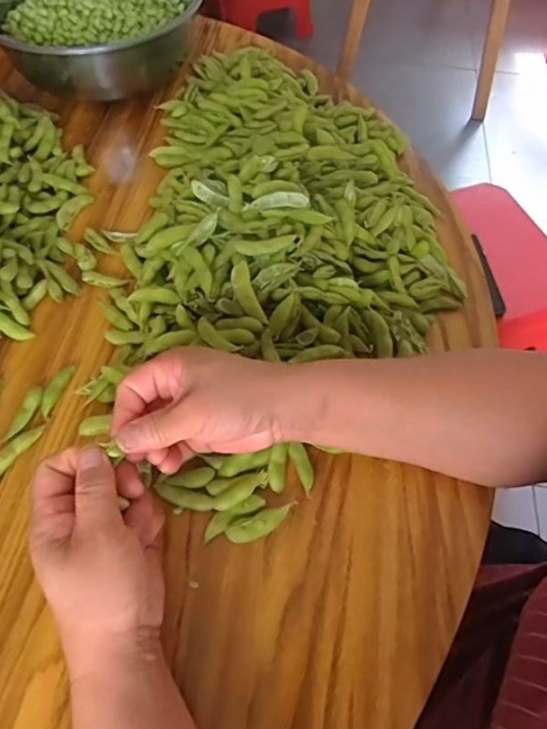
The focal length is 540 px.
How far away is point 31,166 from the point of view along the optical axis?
0.564 m

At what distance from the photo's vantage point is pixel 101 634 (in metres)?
0.300

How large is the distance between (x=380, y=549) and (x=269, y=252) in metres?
0.247

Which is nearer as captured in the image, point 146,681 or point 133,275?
point 146,681

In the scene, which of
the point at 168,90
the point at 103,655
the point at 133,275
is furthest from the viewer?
the point at 168,90

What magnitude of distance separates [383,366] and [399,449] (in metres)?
0.058

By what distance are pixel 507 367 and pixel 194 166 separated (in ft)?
1.228

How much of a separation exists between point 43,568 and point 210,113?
482 mm

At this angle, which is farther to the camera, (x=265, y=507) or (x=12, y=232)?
(x=12, y=232)

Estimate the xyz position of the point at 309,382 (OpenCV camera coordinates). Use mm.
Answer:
(23, 11, 353)

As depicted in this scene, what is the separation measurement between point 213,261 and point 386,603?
289 millimetres

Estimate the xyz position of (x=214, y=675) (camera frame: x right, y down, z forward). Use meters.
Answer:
(-0.036, 0.189, 0.355)

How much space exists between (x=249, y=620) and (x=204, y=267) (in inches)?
10.25

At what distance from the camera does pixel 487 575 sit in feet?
1.738

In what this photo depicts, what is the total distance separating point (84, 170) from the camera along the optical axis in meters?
0.578

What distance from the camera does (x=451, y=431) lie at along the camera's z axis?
0.370 metres

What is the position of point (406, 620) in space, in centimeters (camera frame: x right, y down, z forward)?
(8.7, 16.6, 37.1)

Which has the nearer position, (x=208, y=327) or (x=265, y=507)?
(x=265, y=507)

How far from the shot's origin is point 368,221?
1.626ft

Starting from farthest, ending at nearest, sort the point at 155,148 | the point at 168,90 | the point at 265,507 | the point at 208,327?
the point at 168,90, the point at 155,148, the point at 208,327, the point at 265,507

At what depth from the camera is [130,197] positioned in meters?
0.569

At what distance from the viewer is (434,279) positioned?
0.494m

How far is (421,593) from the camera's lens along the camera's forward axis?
37.9 centimetres
